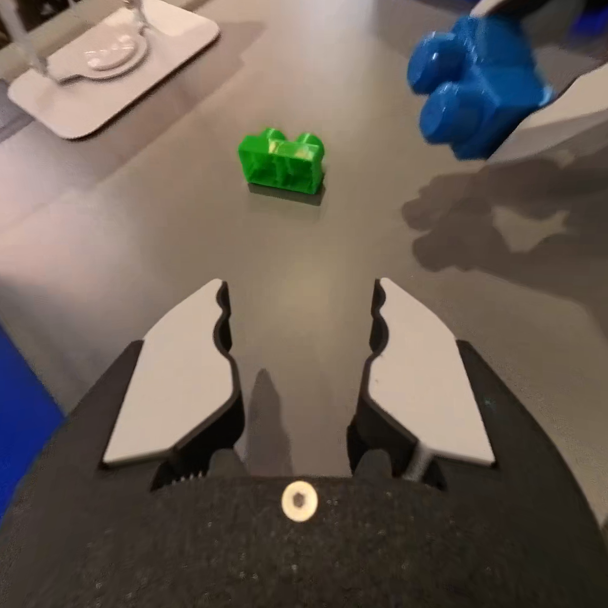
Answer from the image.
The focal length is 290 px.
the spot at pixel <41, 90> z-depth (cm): 33.7
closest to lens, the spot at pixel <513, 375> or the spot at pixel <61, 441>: spot at pixel <61, 441>
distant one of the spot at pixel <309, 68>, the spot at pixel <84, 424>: spot at pixel <309, 68>
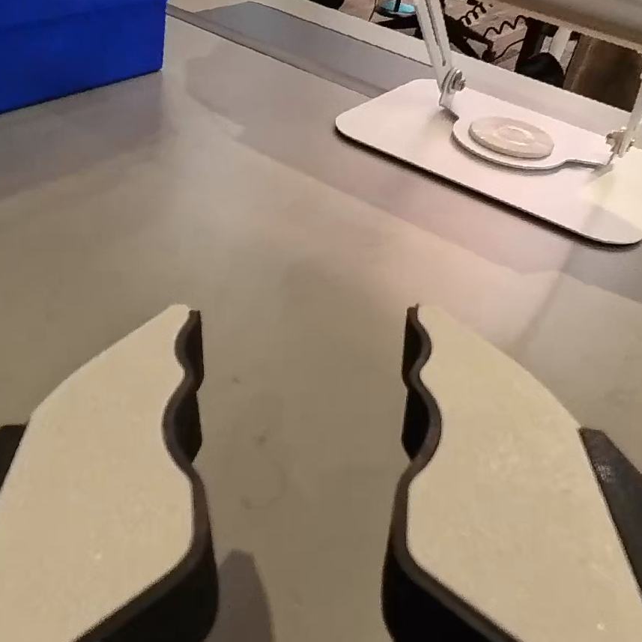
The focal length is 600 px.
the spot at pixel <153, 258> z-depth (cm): 30.5
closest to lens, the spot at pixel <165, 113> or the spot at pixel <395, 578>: spot at pixel <395, 578>
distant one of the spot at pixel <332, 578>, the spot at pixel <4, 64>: spot at pixel <4, 64>
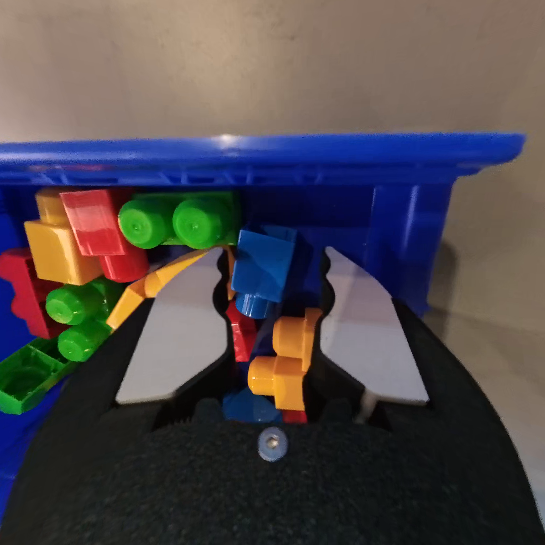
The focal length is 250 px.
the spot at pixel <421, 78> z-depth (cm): 12.6
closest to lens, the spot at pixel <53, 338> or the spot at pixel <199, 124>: spot at pixel <199, 124>
